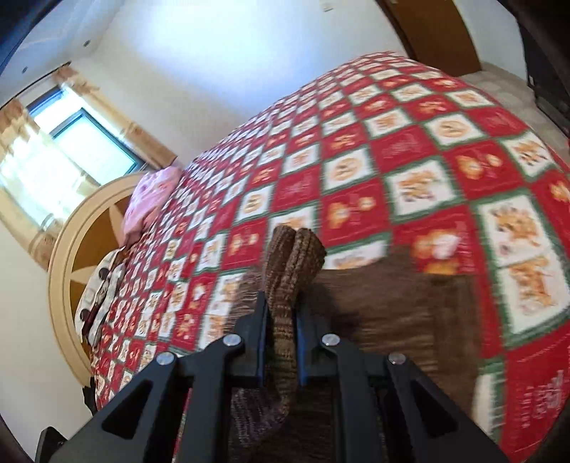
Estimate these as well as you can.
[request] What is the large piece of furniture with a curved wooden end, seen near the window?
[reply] A bed
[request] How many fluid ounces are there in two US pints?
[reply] Two US pints equal 32 US fluid ounces.
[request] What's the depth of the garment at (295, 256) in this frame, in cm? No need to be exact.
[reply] Approx. 12 centimetres
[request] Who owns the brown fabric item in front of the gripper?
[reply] Can't tell from the photo
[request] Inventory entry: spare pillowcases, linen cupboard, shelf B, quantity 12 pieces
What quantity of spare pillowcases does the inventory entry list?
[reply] The entry lists 12 pieces.
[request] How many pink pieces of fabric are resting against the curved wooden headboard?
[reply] There is one pink piece of fabric there.
